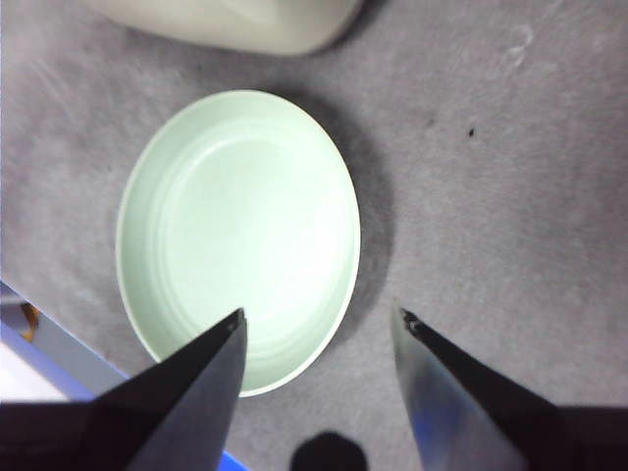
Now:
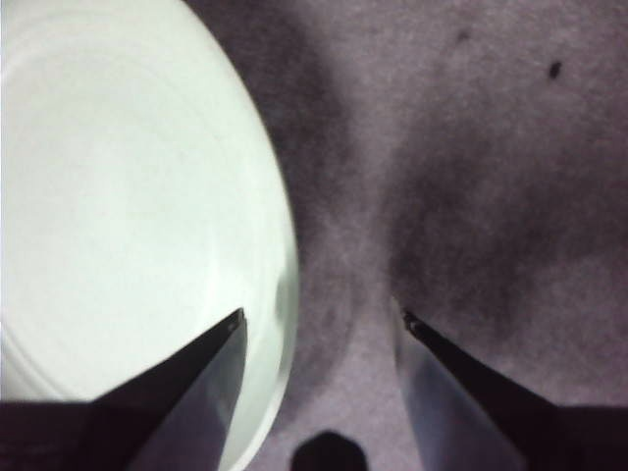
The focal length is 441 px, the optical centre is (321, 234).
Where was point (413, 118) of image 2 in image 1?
[411, 159]
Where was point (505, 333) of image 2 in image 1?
[464, 258]
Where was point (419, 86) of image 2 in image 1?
[413, 145]
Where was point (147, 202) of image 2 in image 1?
[275, 214]
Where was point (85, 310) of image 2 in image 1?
[232, 282]
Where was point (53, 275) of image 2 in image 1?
[214, 263]
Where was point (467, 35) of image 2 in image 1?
[432, 121]
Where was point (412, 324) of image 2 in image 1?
on the gripper
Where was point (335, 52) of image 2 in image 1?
[373, 133]
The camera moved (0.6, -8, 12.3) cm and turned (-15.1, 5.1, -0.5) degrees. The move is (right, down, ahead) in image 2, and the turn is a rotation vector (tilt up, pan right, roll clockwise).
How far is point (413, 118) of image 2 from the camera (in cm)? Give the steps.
Match in image 1: (411, 159)
Lens distortion: small
Corrected for the turn = (411, 159) rotated by (15.1, -5.1, 0.5) degrees = (378, 33)
Disparity in y = 33 − 118 = -85 px
Pixels from centre = 33 − 234 = -201 px
Depth = (focal length × move down − pixels from centre × move ahead) ÷ disparity = (441 × (-8) − (-201) × 12.3) ÷ (-85) = (-3528 − (-2472.3)) ÷ (-85) = -1055.7 ÷ (-85) = 12.4 cm
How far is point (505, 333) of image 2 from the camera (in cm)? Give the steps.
Match in image 1: (464, 258)
Lens distortion: small
Corrected for the turn = (464, 258) rotated by (15.1, -5.1, 0.5) degrees = (424, 142)
Disparity in y = 142 − 333 = -191 px
Pixels from centre = 142 − 234 = -92 px
Depth = (focal length × move down − pixels from centre × move ahead) ÷ disparity = (441 × (-8) − (-92) × 12.3) ÷ (-191) = (-3528 − (-1131.6)) ÷ (-191) = -2396.4 ÷ (-191) = 12.5 cm
